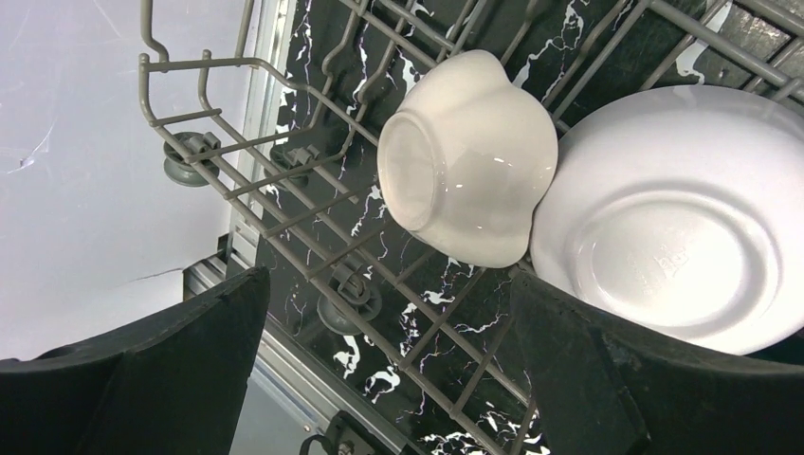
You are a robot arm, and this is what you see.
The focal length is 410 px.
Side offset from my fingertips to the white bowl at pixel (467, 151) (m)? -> right: 0.03 meters
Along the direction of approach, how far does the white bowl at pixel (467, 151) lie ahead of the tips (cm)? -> 3 centimeters
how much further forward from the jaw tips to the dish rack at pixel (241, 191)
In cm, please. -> 7 centimeters
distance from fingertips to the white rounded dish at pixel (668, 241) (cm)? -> 9 centimeters
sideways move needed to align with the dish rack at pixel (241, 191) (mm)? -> left: 76 millimeters
